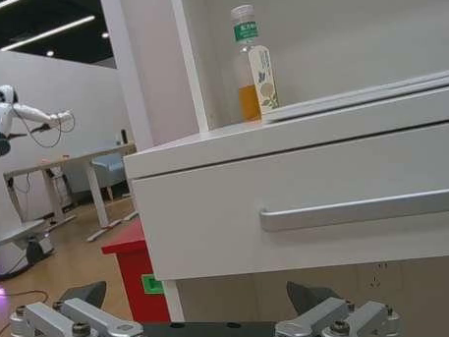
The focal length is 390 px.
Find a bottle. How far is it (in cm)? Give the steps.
Location: (252, 62)
Edges: (234, 65), (270, 58)
Apparent span = sqrt((270 - 234)^2 + (65 - 58)^2) = 37 px
Real span ≈ 6.3 cm
Distance from the camera = focal length * real span / apparent span = 390 * 6.3 / 37 = 66.4 cm
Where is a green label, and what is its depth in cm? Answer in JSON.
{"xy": [245, 29], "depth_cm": 67.4}
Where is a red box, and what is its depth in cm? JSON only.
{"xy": [143, 292], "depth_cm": 71.0}
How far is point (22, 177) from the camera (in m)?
4.140
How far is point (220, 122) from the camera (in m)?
0.818
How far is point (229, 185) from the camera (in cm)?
38.6
